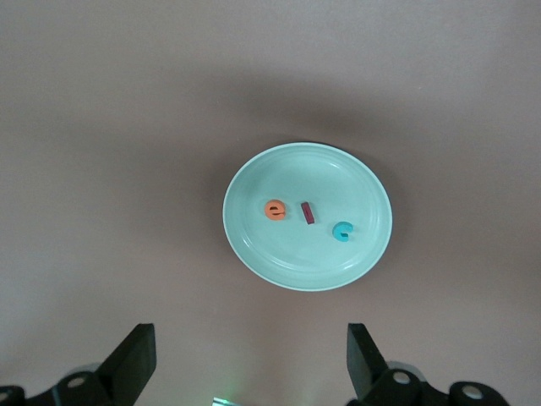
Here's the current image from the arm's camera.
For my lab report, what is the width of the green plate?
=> approx. 195mm
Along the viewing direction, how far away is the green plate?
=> approx. 428mm
